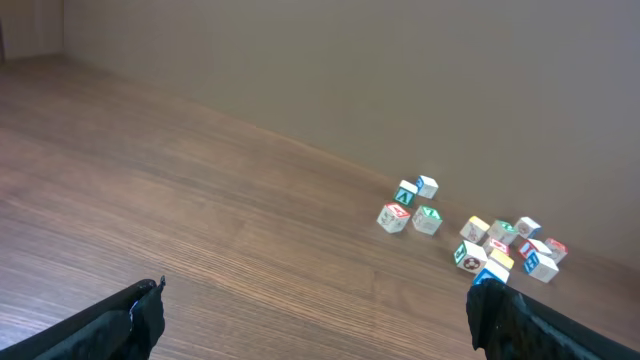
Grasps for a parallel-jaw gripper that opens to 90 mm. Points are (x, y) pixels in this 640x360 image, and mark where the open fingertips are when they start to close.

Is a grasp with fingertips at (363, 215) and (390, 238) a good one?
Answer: No

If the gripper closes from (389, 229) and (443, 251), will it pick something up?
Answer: No

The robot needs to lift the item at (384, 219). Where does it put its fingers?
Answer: [[373, 211], [409, 232]]

